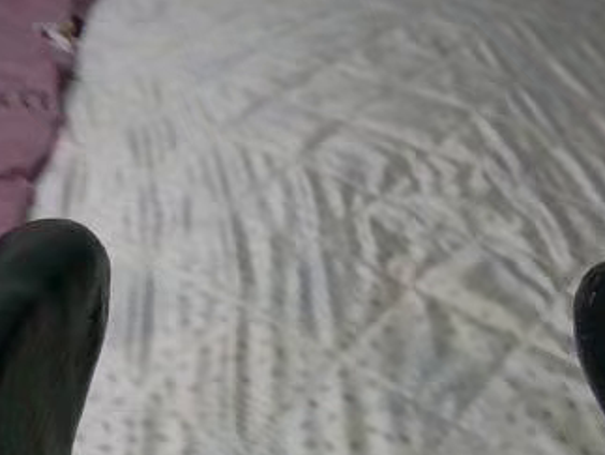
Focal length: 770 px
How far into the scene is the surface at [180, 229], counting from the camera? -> about 63.1 cm
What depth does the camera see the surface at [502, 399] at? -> about 49.1 cm
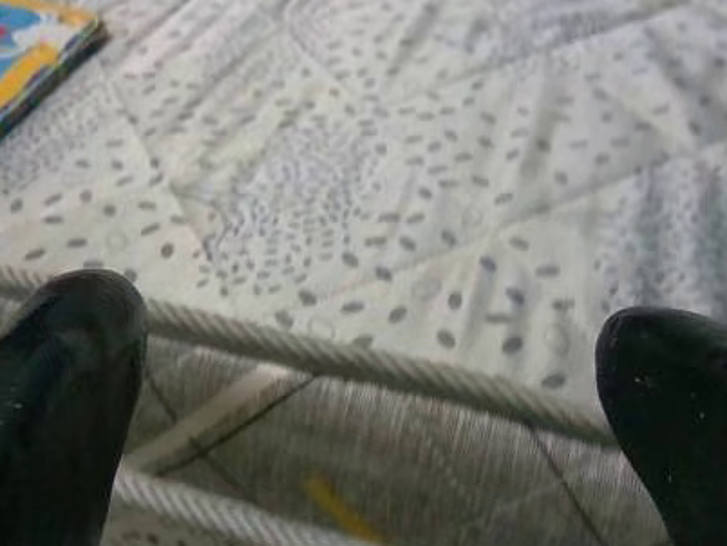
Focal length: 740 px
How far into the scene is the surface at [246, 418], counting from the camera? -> about 24.0 cm
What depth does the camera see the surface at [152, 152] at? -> about 31.8 cm
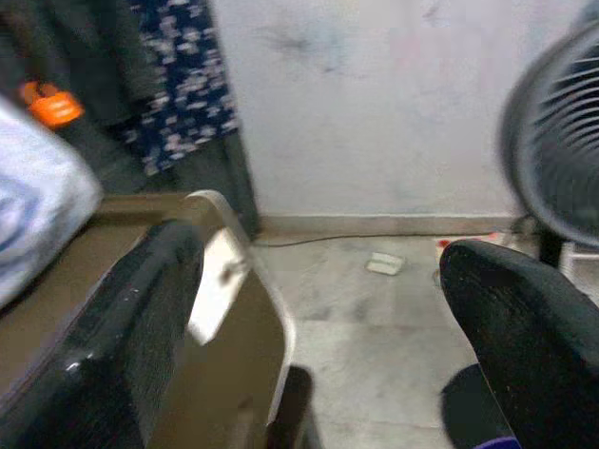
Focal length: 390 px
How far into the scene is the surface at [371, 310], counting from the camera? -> about 110.9 cm
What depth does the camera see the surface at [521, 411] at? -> about 7.2 cm
